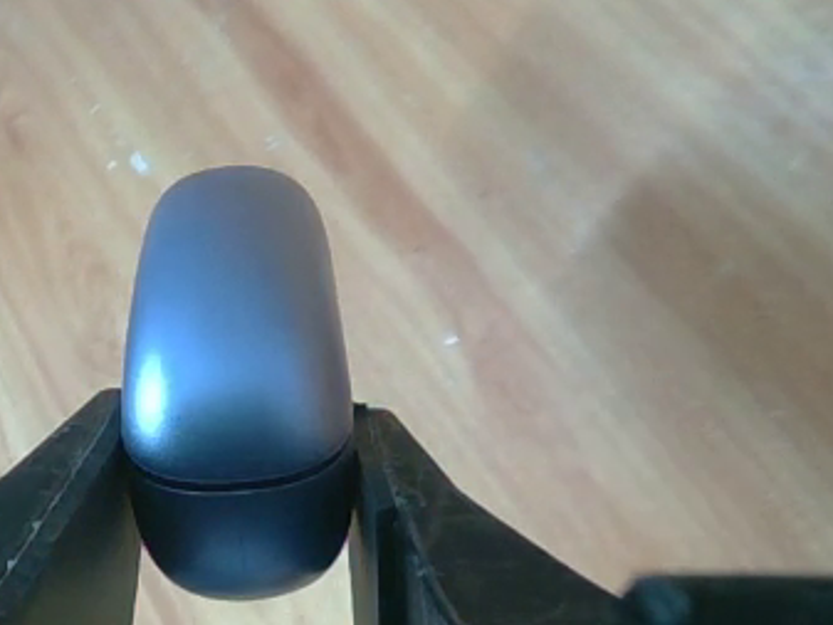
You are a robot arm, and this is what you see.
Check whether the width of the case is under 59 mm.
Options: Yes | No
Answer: Yes
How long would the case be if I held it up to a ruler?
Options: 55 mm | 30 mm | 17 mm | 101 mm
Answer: 55 mm
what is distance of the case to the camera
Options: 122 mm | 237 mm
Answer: 122 mm
